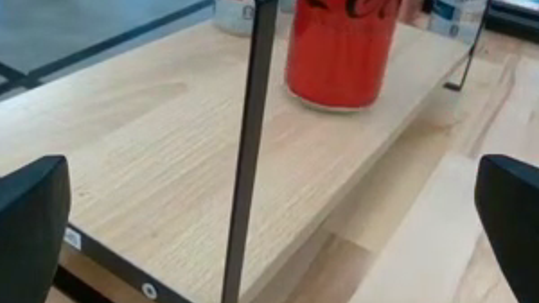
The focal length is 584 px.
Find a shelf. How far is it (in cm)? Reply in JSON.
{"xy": [181, 131], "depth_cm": 36.0}
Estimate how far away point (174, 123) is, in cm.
36.7
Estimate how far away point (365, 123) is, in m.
0.390
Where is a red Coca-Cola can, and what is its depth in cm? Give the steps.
Pixel: (345, 6)
Opposite edges: (295, 6), (395, 25)
Apparent size = sqrt((395 - 295)**2 + (25 - 6)**2) = 102 px
Real size ~ 6.5 cm
Depth = focal length * real size / apparent size = 584 * 6.5 / 102 = 37.2 cm
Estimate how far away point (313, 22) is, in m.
0.375
